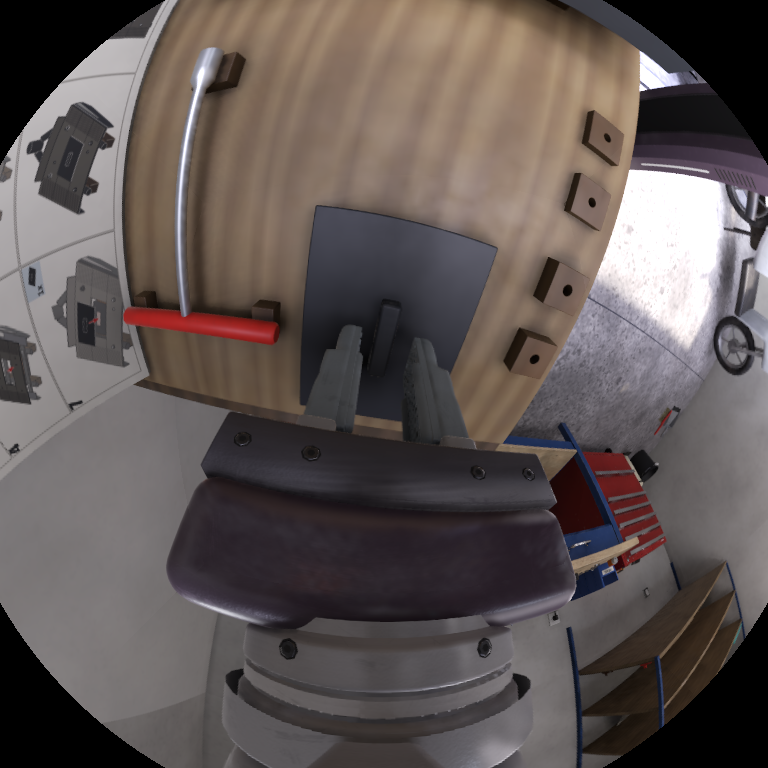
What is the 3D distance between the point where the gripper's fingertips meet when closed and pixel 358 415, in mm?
85

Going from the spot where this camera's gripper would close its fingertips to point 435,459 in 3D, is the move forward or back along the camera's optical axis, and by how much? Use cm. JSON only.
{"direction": "back", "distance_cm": 8.6}

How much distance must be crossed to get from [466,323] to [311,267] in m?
0.101

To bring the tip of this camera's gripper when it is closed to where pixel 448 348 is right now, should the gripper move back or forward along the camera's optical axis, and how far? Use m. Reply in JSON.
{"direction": "forward", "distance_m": 0.020}

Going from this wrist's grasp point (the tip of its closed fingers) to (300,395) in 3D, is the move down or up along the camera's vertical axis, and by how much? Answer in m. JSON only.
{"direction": "down", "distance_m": 0.027}

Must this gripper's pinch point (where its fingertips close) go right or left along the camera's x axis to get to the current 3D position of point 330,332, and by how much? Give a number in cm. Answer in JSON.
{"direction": "left", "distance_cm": 3.4}

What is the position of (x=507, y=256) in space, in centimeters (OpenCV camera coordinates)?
(7.7, -8.0, 14.1)

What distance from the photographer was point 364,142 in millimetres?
103

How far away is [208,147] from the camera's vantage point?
9.2 cm

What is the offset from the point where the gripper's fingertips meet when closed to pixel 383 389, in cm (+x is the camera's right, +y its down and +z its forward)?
(0.0, 2.2, 4.1)

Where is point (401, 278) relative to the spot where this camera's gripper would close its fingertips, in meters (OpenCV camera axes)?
(0.010, -0.043, -0.008)

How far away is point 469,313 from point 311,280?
98 mm

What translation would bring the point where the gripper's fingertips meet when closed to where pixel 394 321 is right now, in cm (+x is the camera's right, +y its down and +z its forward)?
(0.6, -1.8, -0.4)

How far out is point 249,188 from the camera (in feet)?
0.377

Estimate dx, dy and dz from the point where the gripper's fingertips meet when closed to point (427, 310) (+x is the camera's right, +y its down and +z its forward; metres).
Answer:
(0.027, -0.027, 0.004)

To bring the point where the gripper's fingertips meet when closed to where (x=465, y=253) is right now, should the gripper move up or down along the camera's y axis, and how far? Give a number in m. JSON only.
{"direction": "up", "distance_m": 0.056}

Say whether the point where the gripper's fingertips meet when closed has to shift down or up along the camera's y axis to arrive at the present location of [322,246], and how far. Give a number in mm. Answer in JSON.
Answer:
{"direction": "up", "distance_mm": 59}

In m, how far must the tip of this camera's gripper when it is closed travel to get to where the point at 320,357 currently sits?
0.050

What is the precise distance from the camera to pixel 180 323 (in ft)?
0.453

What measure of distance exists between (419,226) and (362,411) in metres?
0.139
